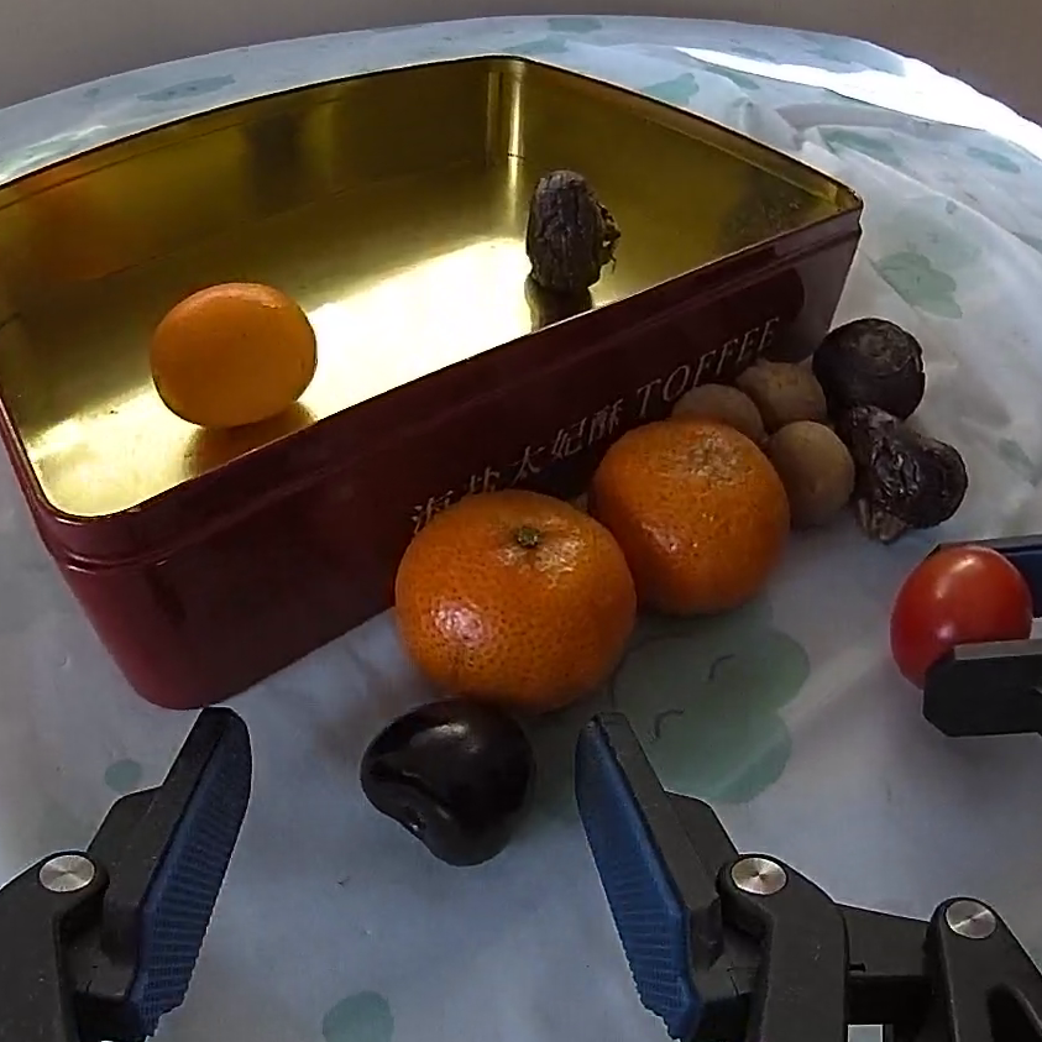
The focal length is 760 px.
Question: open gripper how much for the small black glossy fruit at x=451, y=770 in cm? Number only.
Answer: 2.5

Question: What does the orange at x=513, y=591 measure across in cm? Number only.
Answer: 4.1

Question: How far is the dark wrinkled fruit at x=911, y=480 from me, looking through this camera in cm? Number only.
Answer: 14.4

